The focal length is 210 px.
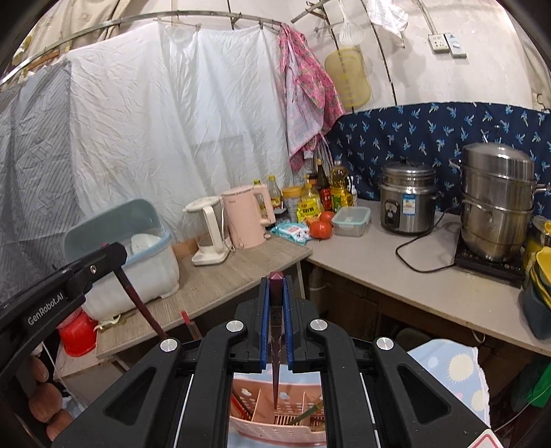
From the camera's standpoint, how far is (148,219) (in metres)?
0.658

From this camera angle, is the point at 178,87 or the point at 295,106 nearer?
the point at 178,87

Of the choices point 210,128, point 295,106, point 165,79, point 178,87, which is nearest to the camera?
point 165,79

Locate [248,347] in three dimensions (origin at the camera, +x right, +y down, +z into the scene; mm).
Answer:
(-10, 42, 69)

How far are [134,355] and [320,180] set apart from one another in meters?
1.095

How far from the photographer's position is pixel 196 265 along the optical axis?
2.559 feet

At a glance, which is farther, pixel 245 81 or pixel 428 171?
pixel 245 81

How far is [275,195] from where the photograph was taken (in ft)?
3.434

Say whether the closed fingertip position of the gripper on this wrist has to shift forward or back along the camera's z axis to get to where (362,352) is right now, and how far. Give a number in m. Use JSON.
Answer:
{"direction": "back", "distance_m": 0.064}

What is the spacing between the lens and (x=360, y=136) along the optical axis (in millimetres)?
1014

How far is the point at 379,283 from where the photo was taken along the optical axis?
0.543 meters

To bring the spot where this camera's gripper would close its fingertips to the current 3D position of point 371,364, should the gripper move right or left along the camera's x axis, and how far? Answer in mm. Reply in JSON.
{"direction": "right", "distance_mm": 32}

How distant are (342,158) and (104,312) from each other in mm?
1365

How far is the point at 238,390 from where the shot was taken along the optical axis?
253 millimetres

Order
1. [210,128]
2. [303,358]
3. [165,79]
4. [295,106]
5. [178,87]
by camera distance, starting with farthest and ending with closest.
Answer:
[295,106], [210,128], [178,87], [165,79], [303,358]

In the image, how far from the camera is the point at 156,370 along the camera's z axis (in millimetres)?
50

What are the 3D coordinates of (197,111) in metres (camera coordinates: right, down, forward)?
(-0.350, -0.530, 0.785)

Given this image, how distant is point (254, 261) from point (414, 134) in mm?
897

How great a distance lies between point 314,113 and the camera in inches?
40.58

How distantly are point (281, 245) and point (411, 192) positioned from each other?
0.528 m

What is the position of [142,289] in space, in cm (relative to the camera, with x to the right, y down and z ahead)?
(-40.8, 17.5, 53.7)

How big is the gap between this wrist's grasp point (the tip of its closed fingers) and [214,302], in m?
0.499

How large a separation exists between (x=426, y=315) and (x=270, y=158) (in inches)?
37.75

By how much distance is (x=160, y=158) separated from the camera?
713 mm

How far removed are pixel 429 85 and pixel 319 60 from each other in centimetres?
72.2

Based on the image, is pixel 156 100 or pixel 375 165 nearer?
pixel 156 100

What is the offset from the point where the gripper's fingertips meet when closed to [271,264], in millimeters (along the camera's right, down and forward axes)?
(-20, 71, 579)
